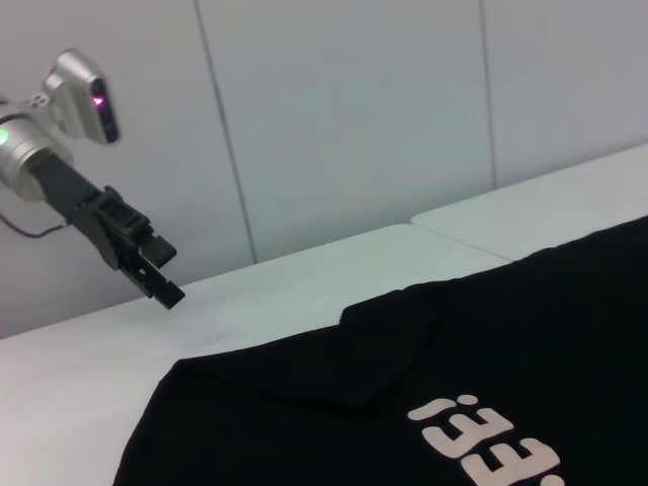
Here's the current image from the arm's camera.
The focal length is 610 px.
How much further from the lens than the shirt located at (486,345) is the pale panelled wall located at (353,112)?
35.4 centimetres.
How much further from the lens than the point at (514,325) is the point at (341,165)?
34.2 centimetres.
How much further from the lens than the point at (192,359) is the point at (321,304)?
9.5 centimetres.
